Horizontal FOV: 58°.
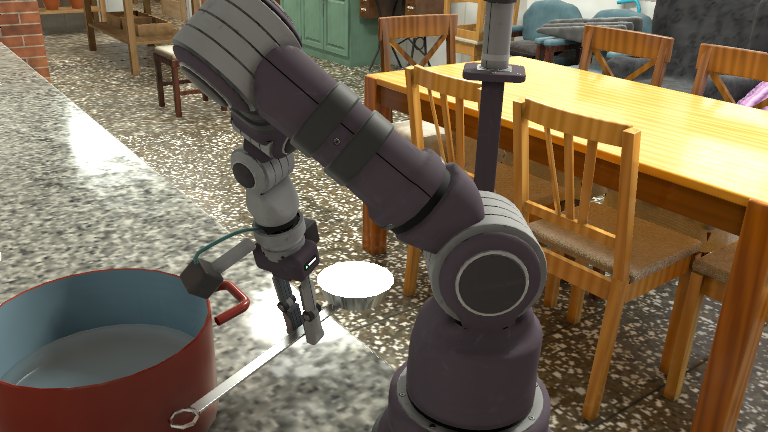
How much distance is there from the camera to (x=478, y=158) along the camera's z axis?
0.746 meters

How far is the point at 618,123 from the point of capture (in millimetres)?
1661

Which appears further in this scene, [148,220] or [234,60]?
[148,220]

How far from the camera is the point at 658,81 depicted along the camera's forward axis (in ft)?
8.782

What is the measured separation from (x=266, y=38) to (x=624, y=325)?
2.347m

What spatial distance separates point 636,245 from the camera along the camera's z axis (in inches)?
78.67

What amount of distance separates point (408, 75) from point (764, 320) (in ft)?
4.136

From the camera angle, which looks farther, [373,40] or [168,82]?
[373,40]

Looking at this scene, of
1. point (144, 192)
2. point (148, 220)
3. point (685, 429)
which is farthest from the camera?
point (685, 429)

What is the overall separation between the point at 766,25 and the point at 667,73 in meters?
0.612

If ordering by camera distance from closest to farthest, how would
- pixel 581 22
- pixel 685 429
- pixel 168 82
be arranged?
pixel 685 429, pixel 581 22, pixel 168 82

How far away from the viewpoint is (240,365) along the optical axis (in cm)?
74.1

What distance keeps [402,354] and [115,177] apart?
126.7 cm

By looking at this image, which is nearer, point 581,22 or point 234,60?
point 234,60

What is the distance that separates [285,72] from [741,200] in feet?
4.867

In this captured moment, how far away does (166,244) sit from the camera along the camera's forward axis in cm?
100.8

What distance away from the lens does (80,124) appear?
156.4 cm

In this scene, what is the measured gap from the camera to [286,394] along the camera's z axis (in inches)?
27.49

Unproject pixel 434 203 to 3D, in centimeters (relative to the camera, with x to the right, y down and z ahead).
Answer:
(2.9, -0.7, 38.9)

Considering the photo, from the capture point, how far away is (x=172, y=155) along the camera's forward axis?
4079 mm

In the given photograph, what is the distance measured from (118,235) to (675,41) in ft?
12.525

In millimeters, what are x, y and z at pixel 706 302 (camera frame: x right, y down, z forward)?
(1234, 331, 2636)

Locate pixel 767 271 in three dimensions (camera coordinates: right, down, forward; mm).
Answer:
(869, 126, 1560)
